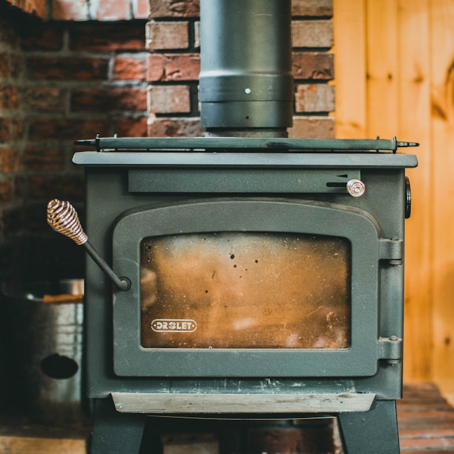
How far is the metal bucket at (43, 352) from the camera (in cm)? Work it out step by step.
Endpoints: (44, 281), (47, 425)
Real size ≈ 35.5 cm
Size in the image = √((47 − 44)² + (425 − 281)²) = 144 px
Focal length ≈ 710 px
Distance from the camera = focal length × real size / size in the image = 710 × 35.5 / 144 = 175.0 cm
